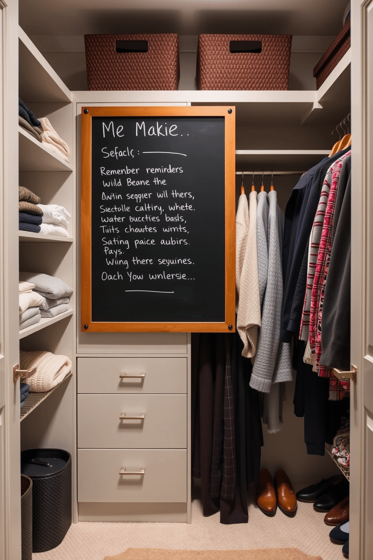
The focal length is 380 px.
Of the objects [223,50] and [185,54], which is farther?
[185,54]

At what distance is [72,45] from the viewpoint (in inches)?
80.6

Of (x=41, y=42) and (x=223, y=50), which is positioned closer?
(x=223, y=50)

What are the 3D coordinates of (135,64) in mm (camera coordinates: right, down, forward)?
(-236, -986, 1748)

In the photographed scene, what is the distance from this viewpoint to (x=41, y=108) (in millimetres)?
1787

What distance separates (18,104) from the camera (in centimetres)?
125

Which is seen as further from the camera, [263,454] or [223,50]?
[263,454]

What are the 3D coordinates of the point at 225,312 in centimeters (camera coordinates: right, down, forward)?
(18, 15, 178)

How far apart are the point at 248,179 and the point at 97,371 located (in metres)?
1.29

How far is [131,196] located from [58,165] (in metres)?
0.34

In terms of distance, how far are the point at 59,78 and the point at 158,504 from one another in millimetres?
1980

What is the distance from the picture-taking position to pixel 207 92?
175 cm

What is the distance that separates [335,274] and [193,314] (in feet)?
2.45

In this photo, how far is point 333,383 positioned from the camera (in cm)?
142

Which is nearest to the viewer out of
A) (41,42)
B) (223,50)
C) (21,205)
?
(21,205)

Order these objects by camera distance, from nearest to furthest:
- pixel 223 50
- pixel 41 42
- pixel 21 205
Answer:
pixel 21 205 → pixel 223 50 → pixel 41 42

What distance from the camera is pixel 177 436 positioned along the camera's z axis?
1809 mm

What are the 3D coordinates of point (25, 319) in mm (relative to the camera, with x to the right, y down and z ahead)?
(-580, 141, 1367)

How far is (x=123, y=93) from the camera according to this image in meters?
1.76

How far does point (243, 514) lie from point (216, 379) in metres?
0.65

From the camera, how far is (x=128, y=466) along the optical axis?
5.93ft

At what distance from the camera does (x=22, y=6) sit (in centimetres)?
179

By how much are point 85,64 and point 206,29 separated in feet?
2.17
